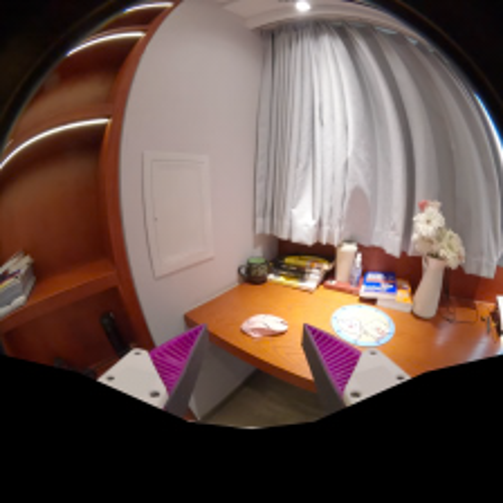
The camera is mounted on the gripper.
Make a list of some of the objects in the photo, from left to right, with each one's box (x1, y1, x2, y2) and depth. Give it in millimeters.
- dark green mug: [238, 256, 269, 285]; 791 mm
- book: [323, 278, 364, 296]; 736 mm
- round patterned placemat: [330, 305, 395, 346]; 507 mm
- white bottle: [337, 243, 357, 283]; 693 mm
- white bottle: [350, 254, 362, 287]; 676 mm
- book: [359, 272, 397, 299]; 640 mm
- book: [377, 278, 413, 312]; 516 mm

